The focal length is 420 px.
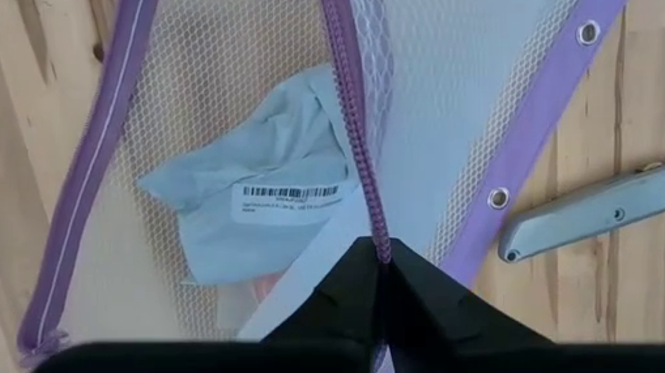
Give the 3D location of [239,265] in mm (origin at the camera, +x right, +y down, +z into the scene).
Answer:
(-52, 45, 240)

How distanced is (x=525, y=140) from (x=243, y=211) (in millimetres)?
166

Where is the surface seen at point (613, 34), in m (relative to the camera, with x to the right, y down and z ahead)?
(0.171, -0.093, 0.250)

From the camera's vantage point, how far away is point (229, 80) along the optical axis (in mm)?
230

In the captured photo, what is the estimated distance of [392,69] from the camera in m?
0.229

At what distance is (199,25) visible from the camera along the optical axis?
0.225 meters

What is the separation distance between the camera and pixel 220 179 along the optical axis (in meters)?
0.229

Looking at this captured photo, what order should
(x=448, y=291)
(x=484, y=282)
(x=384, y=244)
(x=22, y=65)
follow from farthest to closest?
(x=484, y=282), (x=22, y=65), (x=384, y=244), (x=448, y=291)

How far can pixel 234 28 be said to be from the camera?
0.226 meters

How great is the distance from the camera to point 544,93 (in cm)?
23.9

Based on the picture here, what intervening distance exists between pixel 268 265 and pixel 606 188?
212mm

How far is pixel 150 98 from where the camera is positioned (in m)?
0.228

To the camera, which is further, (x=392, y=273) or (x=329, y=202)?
(x=329, y=202)

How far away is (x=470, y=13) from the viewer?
228 mm

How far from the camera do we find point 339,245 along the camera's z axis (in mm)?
231

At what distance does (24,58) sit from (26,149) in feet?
0.159

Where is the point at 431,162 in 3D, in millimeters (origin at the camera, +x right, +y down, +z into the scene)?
(56, -14, 237)

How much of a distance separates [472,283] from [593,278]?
0.089 m

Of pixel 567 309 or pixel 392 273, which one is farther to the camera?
pixel 567 309

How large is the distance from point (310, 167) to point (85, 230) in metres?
0.135

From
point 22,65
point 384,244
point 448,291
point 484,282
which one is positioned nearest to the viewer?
point 448,291

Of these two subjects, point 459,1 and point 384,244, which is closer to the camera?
point 384,244

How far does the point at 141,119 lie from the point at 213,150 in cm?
4.2
